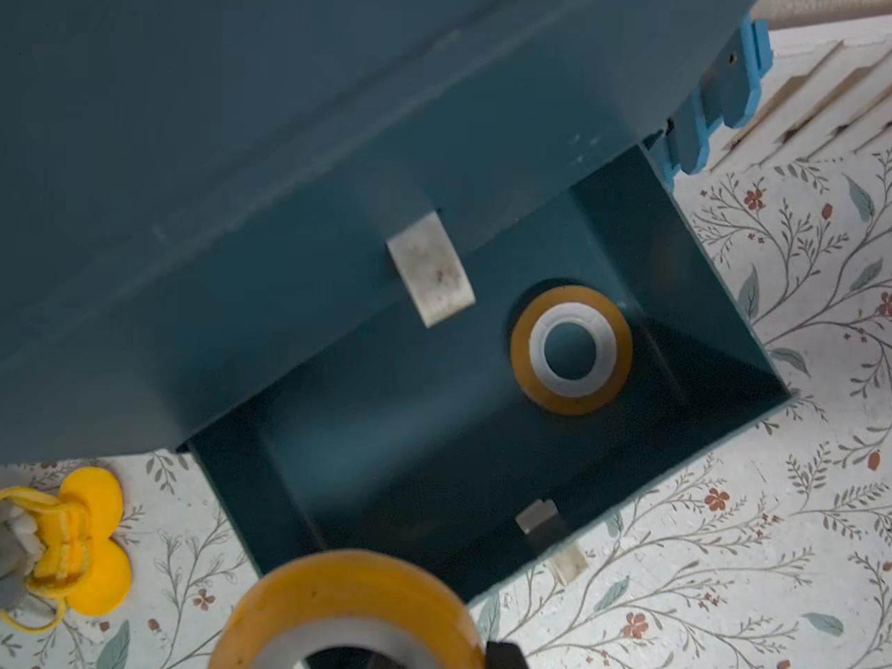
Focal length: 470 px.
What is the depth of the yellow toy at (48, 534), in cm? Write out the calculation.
True size ≈ 6.9 cm
Endpoints: (35, 490), (71, 609)
Size in pixels = √((71 − 35)² + (609 − 490)²) = 124 px
Distance = focal length × true size / size in pixels = 470 × 6.9 / 124 = 26.2 cm
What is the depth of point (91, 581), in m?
0.277
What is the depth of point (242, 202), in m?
0.071
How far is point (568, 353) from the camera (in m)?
0.226
